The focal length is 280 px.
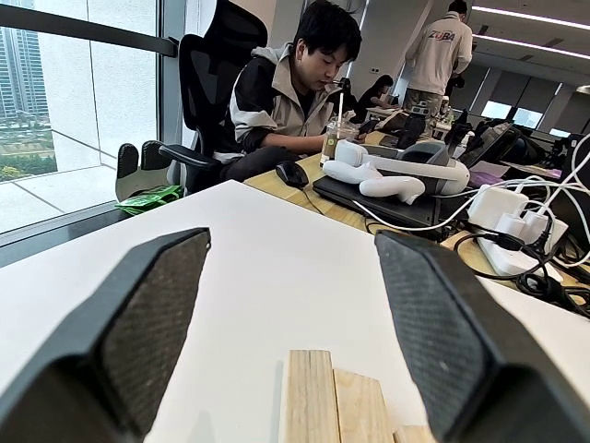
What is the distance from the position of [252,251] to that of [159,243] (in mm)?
275

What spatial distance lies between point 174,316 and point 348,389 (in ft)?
0.54

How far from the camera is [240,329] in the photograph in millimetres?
243

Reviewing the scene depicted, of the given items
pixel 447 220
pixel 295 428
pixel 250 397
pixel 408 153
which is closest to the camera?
pixel 295 428

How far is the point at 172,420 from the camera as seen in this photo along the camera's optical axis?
17.4cm

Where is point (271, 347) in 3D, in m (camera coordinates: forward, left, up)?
(0.233, 0.018, -0.099)

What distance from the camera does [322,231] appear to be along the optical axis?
43.6cm

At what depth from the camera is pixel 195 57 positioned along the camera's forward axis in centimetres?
104.4

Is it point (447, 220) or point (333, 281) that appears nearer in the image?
point (333, 281)

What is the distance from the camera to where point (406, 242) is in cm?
8.0

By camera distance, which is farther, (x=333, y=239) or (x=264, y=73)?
(x=264, y=73)

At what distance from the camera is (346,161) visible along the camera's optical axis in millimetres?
632

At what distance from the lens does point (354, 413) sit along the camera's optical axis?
7.10 inches

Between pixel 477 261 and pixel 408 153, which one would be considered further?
pixel 408 153

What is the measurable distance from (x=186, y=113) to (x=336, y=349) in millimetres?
1082

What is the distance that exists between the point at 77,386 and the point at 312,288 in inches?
10.82

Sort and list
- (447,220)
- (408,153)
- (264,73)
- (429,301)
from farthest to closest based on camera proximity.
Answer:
(264,73) > (408,153) > (447,220) > (429,301)

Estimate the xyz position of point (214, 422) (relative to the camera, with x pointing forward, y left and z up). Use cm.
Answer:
(17.7, 5.0, -12.2)

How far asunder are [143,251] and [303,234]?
1.136ft

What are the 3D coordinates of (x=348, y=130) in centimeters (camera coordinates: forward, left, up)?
(74.8, -14.7, 26.4)

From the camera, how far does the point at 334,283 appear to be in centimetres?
32.7

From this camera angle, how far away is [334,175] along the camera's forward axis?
24.23 inches

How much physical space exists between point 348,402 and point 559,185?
21.52 inches
